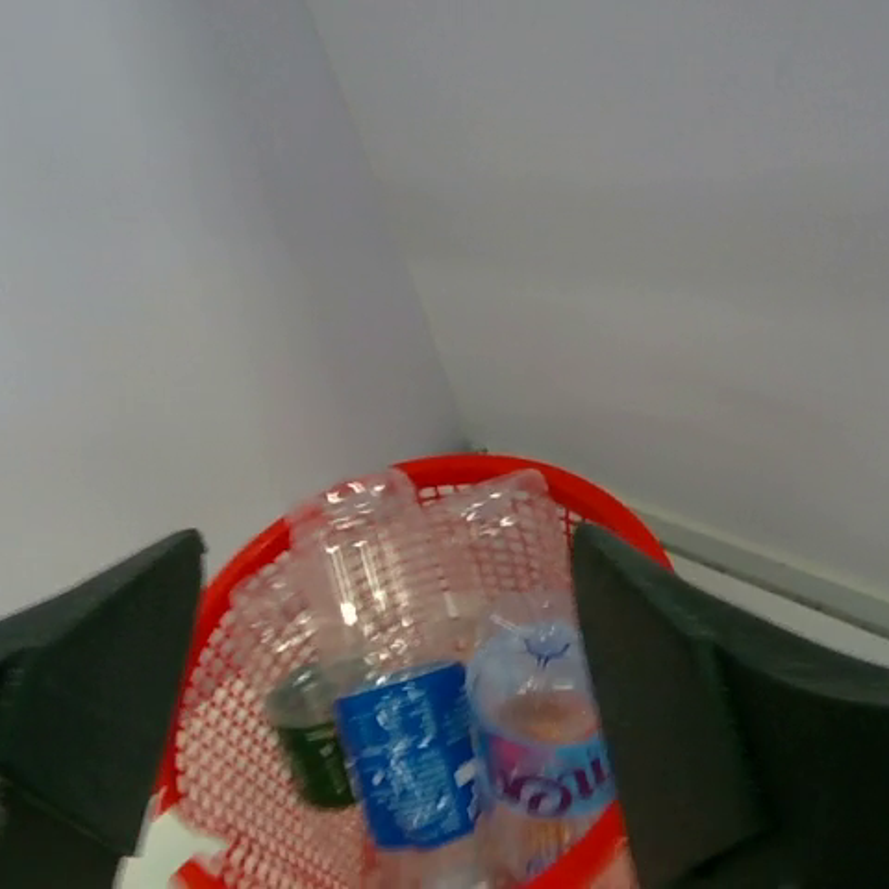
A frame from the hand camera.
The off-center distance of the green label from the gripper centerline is 4.1 cm left.
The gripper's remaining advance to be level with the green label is 3.4 cm.
